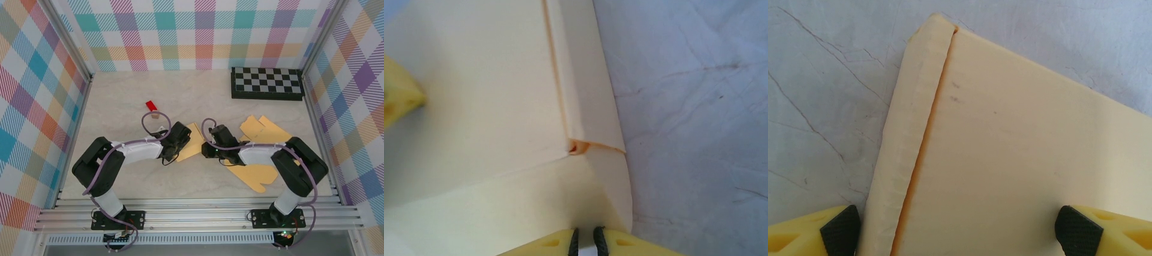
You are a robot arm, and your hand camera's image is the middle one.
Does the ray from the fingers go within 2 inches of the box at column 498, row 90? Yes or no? no
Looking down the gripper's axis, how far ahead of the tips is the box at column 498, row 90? It's 24 millimeters.
